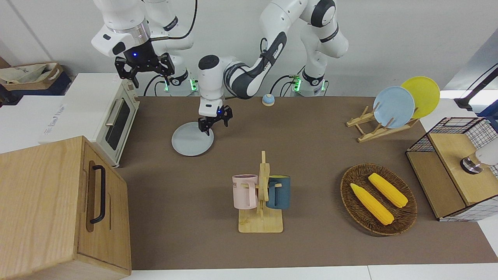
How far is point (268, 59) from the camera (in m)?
0.785
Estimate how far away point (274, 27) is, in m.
0.783
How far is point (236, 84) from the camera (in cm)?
78.5
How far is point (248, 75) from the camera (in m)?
0.773
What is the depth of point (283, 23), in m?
0.792
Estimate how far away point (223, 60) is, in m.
0.792
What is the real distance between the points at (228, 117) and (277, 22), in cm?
41.6
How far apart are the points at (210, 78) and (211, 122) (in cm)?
23.0
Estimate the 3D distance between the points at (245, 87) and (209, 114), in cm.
16.7
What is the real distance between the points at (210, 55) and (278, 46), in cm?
22.8
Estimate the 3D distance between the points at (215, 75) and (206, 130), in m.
0.277
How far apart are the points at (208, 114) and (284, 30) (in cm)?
38.5
